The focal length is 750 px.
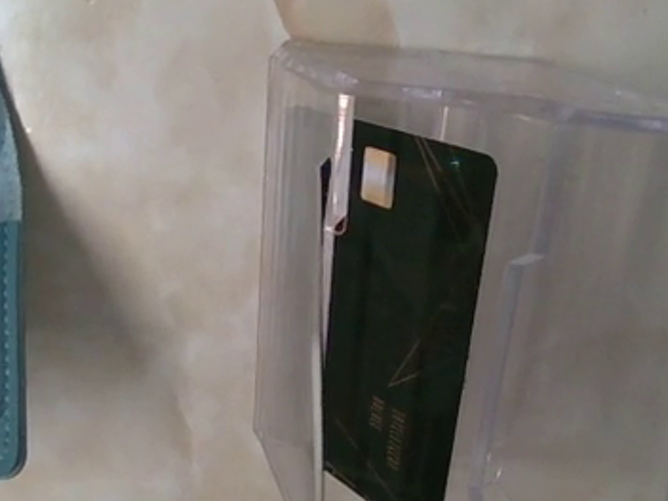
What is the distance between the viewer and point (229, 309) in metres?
0.191

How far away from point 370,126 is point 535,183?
0.049m

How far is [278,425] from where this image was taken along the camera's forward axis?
20.2 centimetres

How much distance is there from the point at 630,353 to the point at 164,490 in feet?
0.438

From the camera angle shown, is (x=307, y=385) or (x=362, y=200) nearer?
(x=362, y=200)

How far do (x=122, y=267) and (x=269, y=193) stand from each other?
1.69 inches

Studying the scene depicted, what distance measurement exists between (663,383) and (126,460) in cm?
14.7

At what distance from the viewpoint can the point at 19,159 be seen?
0.181m

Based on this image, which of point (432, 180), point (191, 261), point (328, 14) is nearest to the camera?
point (432, 180)

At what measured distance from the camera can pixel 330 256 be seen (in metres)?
0.164

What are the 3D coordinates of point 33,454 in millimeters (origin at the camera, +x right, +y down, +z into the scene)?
(-87, 59, 210)

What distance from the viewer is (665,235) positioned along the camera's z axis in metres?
0.180

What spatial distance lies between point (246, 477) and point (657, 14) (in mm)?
155

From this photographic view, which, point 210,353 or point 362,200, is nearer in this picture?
point 362,200

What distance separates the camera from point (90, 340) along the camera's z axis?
0.196m

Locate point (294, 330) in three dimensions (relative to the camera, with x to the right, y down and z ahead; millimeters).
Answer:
(-10, 21, 192)

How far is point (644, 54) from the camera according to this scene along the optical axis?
166 mm

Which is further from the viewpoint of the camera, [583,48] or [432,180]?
[583,48]

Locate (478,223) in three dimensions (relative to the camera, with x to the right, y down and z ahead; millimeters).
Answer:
(25, -5, 133)

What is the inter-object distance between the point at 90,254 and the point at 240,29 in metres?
0.067

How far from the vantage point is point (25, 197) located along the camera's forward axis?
7.24 inches

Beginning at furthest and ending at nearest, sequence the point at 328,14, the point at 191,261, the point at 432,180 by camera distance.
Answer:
the point at 191,261
the point at 328,14
the point at 432,180

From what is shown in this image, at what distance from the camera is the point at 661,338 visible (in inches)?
7.44
